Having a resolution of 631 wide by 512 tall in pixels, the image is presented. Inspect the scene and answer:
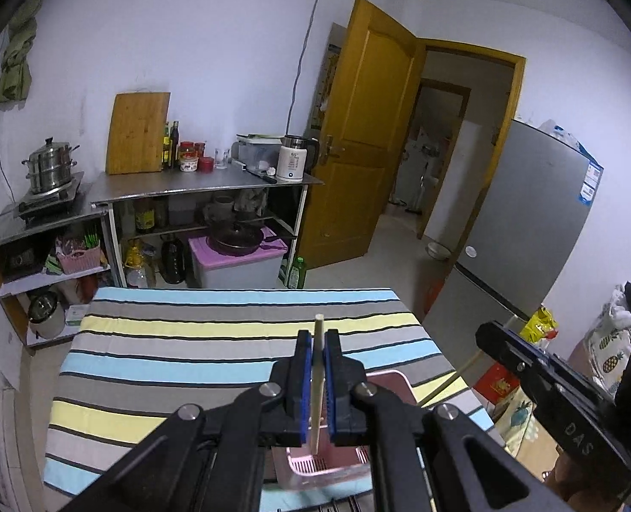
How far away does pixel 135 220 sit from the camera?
1151mm

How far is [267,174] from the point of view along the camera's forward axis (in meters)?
1.345

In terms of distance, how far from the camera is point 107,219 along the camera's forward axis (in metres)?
0.803

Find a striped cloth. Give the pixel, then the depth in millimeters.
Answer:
(192, 352), 385 millimeters

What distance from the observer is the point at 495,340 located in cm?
12.5

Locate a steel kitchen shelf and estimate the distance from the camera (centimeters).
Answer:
(200, 185), 105.9 centimeters

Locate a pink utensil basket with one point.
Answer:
[388, 382]

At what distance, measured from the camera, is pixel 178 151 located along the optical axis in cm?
121.8

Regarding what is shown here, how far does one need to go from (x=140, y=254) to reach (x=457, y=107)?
3494 mm

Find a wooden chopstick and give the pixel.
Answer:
(318, 386)

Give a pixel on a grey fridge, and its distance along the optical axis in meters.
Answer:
(529, 220), 0.831 meters

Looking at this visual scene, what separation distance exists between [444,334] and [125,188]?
168.4 centimetres

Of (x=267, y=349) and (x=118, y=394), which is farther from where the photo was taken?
(x=267, y=349)

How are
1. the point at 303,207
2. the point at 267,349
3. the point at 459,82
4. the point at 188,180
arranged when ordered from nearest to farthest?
the point at 267,349 → the point at 188,180 → the point at 303,207 → the point at 459,82

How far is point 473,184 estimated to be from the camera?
2413 mm

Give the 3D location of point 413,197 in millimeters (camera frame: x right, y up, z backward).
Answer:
(1513, 911, -3814)

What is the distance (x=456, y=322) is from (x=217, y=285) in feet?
4.151

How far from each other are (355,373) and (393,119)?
1.964m

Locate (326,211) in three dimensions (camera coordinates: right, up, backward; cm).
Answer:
(7.2, 30.0, -174.2)

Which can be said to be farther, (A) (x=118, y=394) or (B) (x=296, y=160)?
(B) (x=296, y=160)

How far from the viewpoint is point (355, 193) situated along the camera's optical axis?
6.026ft

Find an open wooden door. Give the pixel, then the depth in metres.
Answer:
(363,138), 1.599 metres

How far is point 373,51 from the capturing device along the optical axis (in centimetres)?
123.5
